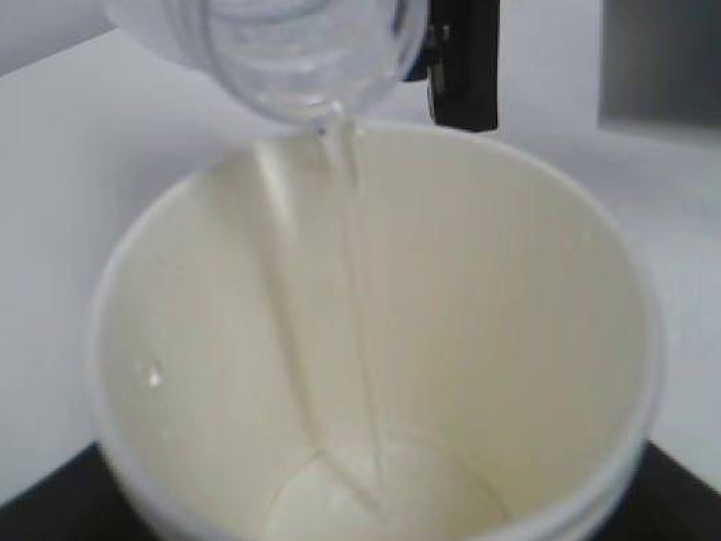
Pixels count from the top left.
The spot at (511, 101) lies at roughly 33.5cm from the camera.
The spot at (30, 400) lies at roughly 20.9cm from the camera.
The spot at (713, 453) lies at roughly 20.1cm from the camera.
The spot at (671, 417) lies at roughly 21.0cm from the camera.
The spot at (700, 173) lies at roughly 29.6cm from the camera.
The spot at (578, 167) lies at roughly 29.7cm from the camera.
